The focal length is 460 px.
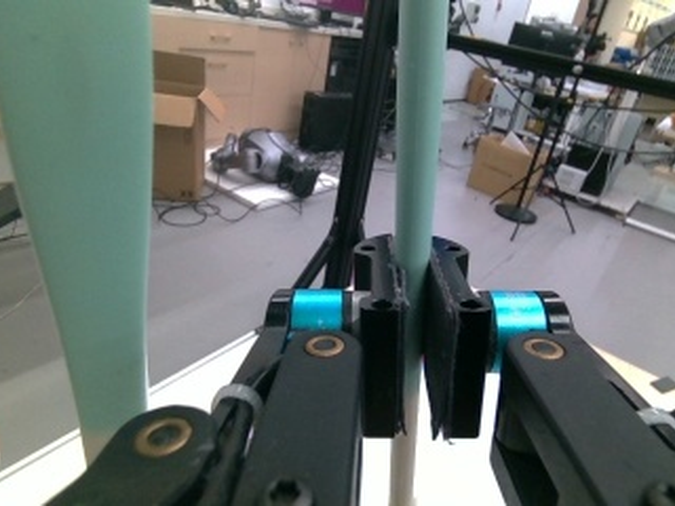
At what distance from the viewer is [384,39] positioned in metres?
1.328

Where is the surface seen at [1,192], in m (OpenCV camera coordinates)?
(-1.461, -0.262, 2.053)

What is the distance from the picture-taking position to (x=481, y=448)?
1.568 feet

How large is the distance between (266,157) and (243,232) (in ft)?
1.933

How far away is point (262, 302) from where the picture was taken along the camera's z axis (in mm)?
1704

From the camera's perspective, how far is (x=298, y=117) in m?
3.393

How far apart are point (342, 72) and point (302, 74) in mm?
440

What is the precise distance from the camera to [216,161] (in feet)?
8.517

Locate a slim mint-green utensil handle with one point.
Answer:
(420, 127)

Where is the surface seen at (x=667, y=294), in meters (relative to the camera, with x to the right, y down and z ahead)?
(1.686, 0.210, 2.227)

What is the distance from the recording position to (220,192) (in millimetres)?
2464

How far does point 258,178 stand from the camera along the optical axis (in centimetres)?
258.6

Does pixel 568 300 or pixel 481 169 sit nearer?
pixel 568 300

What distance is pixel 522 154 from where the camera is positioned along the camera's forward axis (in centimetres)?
288.6

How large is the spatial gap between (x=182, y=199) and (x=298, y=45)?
59.27 inches

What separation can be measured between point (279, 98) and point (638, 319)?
8.305 feet

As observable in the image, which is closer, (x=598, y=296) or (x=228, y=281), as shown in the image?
(x=228, y=281)
